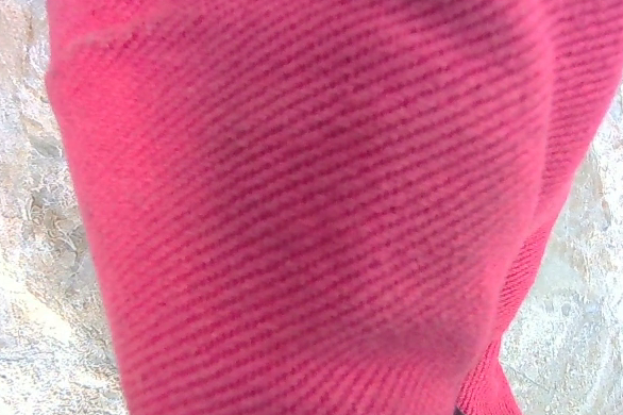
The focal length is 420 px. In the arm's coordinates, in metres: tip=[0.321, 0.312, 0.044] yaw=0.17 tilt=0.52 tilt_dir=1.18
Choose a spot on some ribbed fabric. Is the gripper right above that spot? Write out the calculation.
Ribbed fabric: at (325, 156)
Going straight down, the gripper lands at: (271, 324)
Offset right in the picture ≈ -0.012 m, after correcting for the viewing angle (in raw pixels, the point is right of the landing spot)
Offset up in the picture ≈ 0.043 m
Picture right, in the arm's axes = (cos(yaw), sin(yaw)) = (cos(0.17), sin(0.17)) = (0.986, 0.169)
Picture up, in the arm's axes = (-sin(yaw), cos(yaw)) = (-0.169, 0.986)
Move = offset right * picture right + offset up * picture up = -0.012 * (0.986, 0.169) + 0.043 * (-0.169, 0.986) = (-0.019, 0.040) m
Goal = tip + move = (0.321, 0.312) + (-0.019, 0.040) = (0.302, 0.352) m
Distance to move = sqrt((-0.019)^2 + 0.040^2) = 0.044 m
Lined up (within 0.02 m)? 0.044 >= 0.02, so no
